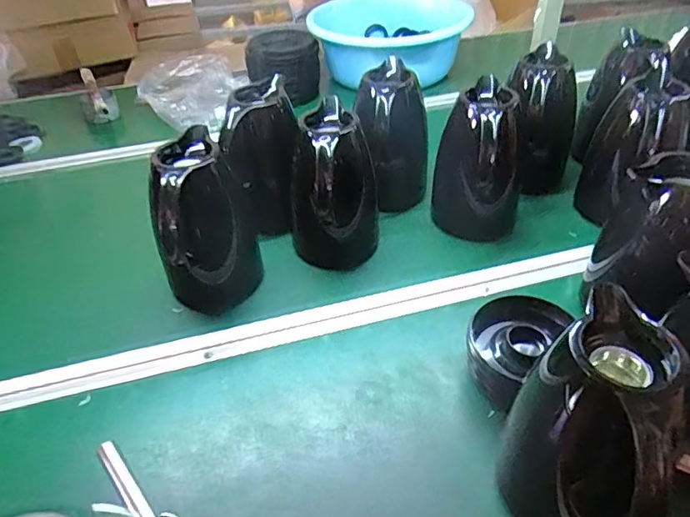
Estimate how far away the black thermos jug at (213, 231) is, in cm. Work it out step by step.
Edges: (170, 141), (227, 310)
Actual span ≈ 23.1 cm
Span in pixels = √((227 − 170)² + (310 − 141)²) = 178 px
Focal length ≈ 530 px
Distance = focal length × actual span / span in pixels = 530 × 23.1 / 178 = 68.8 cm
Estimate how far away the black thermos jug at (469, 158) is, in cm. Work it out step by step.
Edges: (484, 75), (483, 242)
Actual span ≈ 24.3 cm
Span in pixels = √((484 − 483)² + (242 − 75)²) = 167 px
Distance = focal length × actual span / span in pixels = 530 × 24.3 / 167 = 77.1 cm
